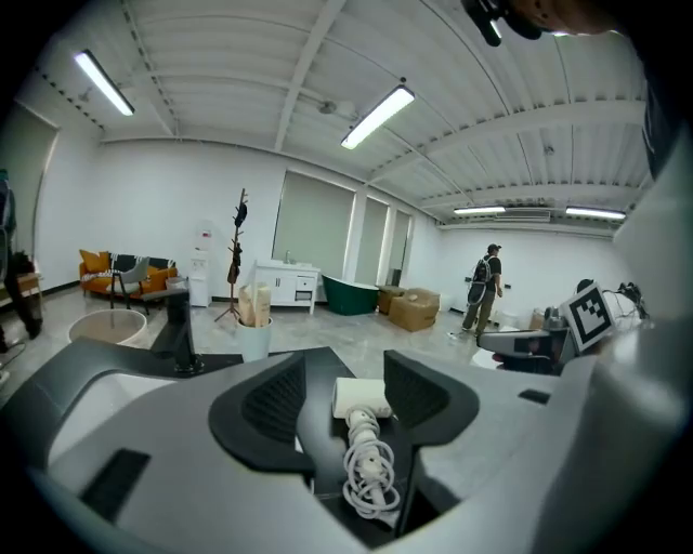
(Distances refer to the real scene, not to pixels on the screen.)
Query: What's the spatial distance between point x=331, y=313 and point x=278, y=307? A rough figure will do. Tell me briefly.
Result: 1.0 meters
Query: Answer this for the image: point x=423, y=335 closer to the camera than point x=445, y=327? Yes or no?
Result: Yes
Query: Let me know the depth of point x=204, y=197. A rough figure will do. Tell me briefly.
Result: Depth: 2.0 meters.
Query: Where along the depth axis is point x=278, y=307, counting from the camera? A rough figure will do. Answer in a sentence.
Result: That's 2.7 meters.
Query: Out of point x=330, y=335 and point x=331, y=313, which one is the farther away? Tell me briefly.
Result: Probably point x=331, y=313.
